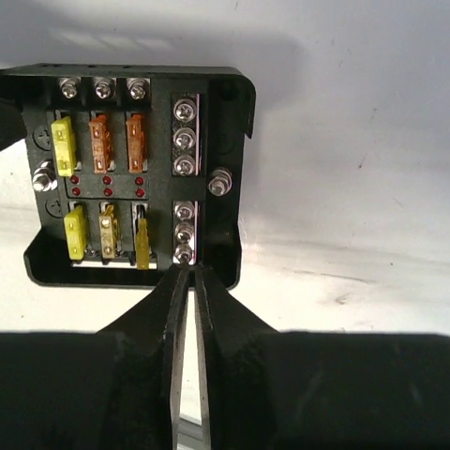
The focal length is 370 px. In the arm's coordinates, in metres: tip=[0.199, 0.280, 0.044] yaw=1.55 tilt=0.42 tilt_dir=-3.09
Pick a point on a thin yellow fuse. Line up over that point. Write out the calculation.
Thin yellow fuse: at (65, 141)
Where the gripper would land: (184, 267)
Offset right in the image ≈ -0.040 m
Offset up in the image ≈ 0.052 m
Image right, in the arm's axes = (cos(yaw), sin(yaw)) = (cos(1.55), sin(1.55)) = (0.021, 1.000)
Image up, in the arm's axes = (-sin(yaw), cos(yaw)) = (-1.000, 0.021)
Move = offset right × image right + offset up × image up = -0.040 × (0.021, 1.000) + 0.052 × (-1.000, 0.021) = (-0.053, -0.039) m
Target = tip + move = (0.199, 0.280) + (-0.053, -0.039) = (0.146, 0.241) m
Distance to move = √((-0.053)² + (-0.039)²) = 0.066 m
Lined up already (within 0.02 m)? 0.066 ≥ 0.02, so no
